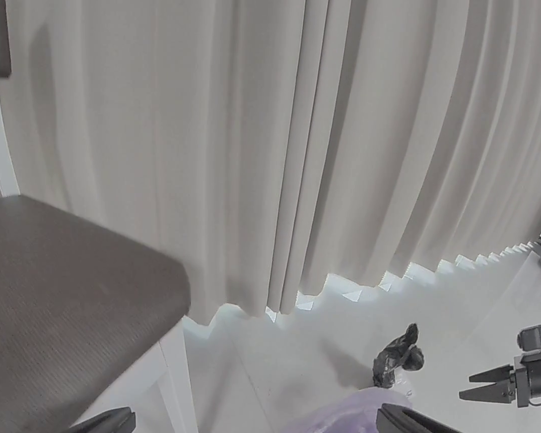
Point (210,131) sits 44.4cm from the camera.
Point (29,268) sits 13.8cm from the camera.
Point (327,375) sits 55.6cm from the camera.
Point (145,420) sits 37.8cm from the camera.
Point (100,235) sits 19.1cm from the camera.
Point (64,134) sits 35.3cm from the camera.
